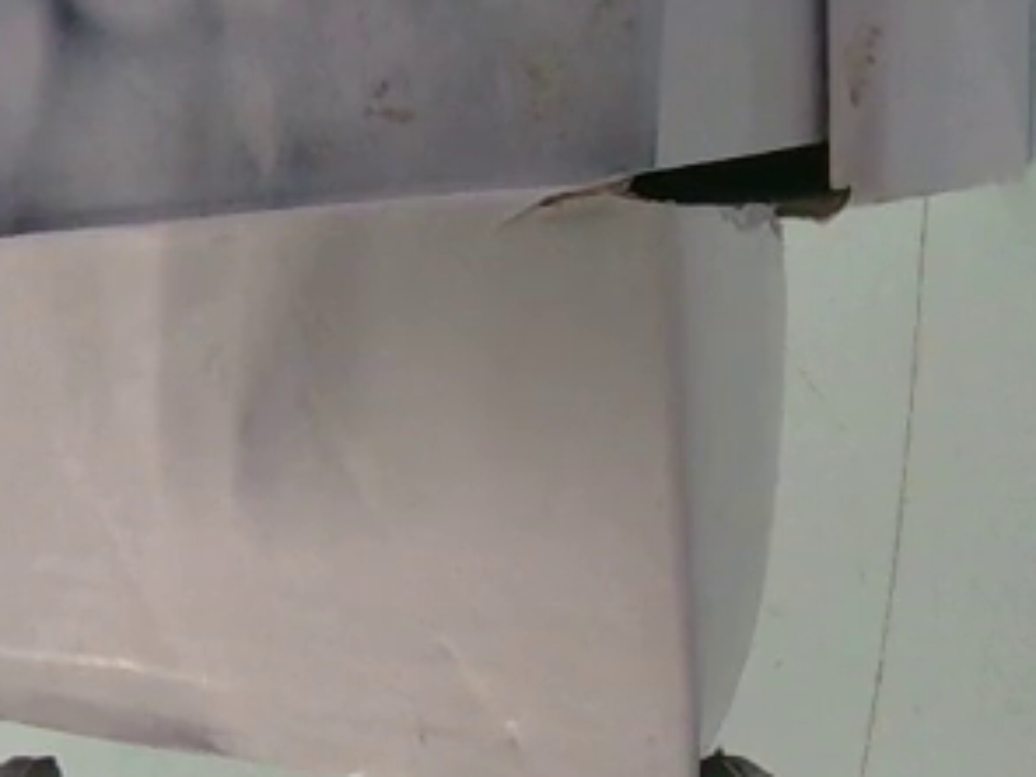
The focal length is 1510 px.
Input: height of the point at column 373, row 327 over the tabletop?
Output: It's 10.0 centimetres up.
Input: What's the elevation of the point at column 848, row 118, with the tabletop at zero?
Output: It's 6.3 centimetres up.
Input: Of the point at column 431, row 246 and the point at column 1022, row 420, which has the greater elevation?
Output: The point at column 431, row 246 is higher.
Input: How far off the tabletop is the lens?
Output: The camera is at 21.6 centimetres.
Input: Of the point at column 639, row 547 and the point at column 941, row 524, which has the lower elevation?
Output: The point at column 941, row 524 is lower.
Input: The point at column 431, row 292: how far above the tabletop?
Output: It's 10.0 centimetres up.
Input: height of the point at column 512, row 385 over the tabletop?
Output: It's 10.0 centimetres up.
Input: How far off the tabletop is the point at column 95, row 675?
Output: It's 10.1 centimetres up.
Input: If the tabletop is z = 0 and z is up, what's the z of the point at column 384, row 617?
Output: It's 10.1 centimetres up.
